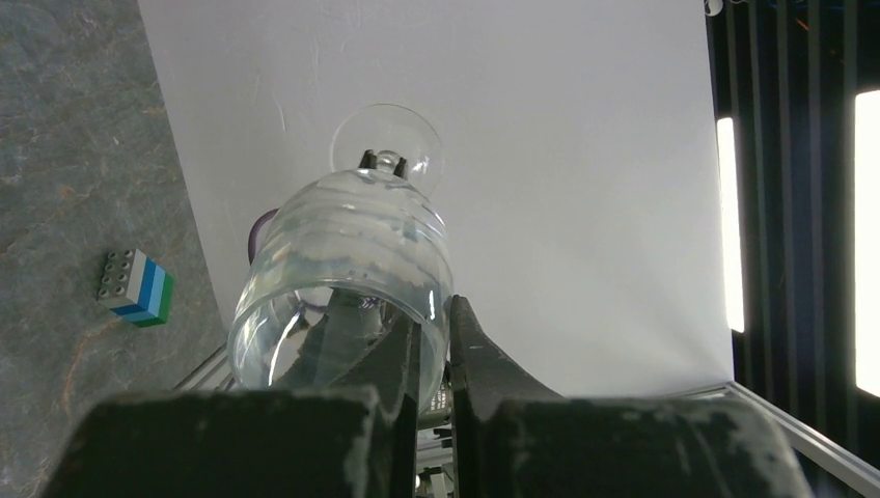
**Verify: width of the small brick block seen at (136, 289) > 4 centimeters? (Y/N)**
Y

